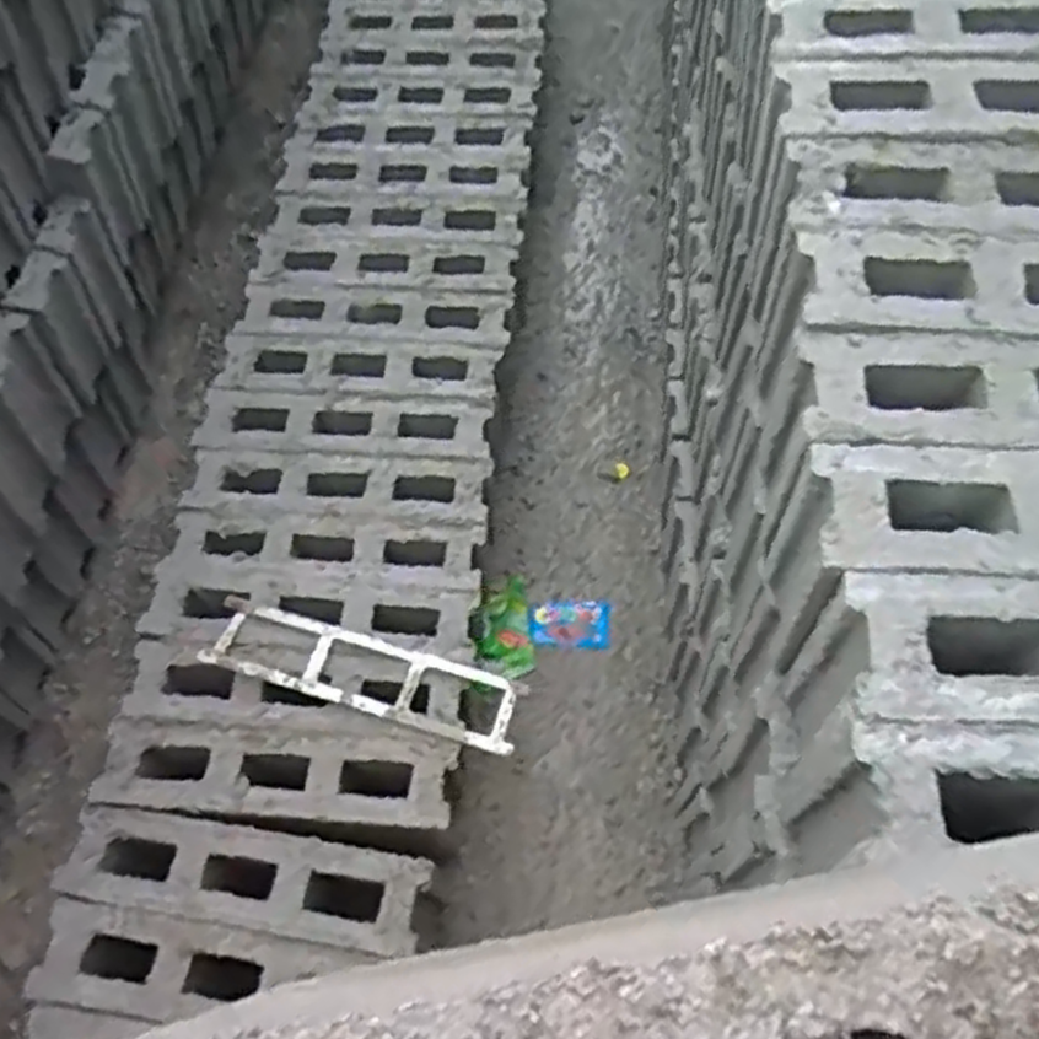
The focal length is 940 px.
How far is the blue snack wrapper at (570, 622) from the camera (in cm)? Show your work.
Opposite edges: (529, 624), (610, 625)
True span ~ 12.1 cm
Apparent span = sqrt((610 - 529)**2 + (625 - 624)**2) = 81 px
Distance = focal length * true span / apparent span = 940 * 12.1 / 81 = 140.4 cm
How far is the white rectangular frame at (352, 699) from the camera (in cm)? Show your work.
Opposite edges: (201, 650), (514, 749)
True span ~ 38.0 cm
Apparent span = sqrt((514 - 201)**2 + (749 - 650)**2) = 328 px
Distance = focal length * true span / apparent span = 940 * 38.0 / 328 = 108.9 cm
